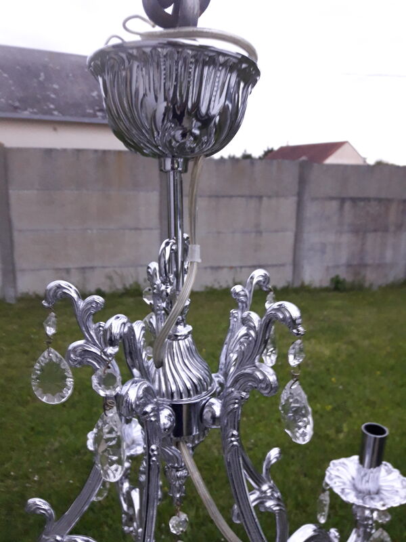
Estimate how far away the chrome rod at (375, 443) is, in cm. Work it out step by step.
Edge pixels: (375, 422), (371, 468)
Actual span ~ 4.8 cm
Span in the image = sqrt((375 - 371)**2 + (468 - 422)**2) = 46 px
Focal length ~ 440 px
Distance from the camera = focal length * actual span / span in the image = 440 * 4.8 / 46 = 45.9 cm
